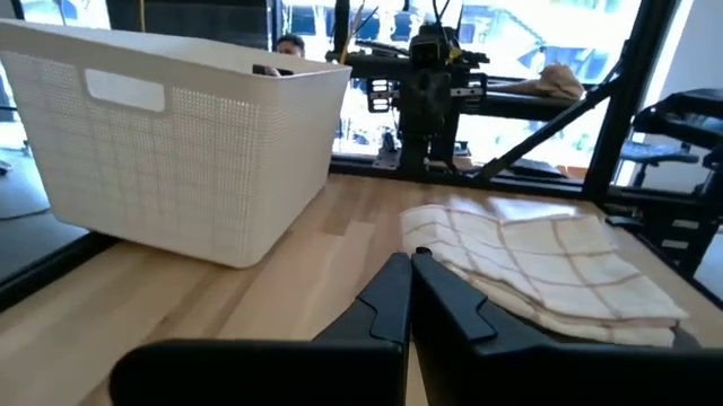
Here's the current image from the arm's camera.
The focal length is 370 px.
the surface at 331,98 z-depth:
0.54 metres.
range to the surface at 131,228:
0.43 metres.
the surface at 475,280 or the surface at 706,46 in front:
The surface at 475,280.
